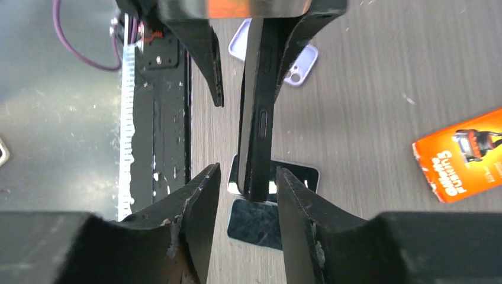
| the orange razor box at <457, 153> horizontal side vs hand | right |
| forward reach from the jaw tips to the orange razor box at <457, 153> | 14.8 centimeters |
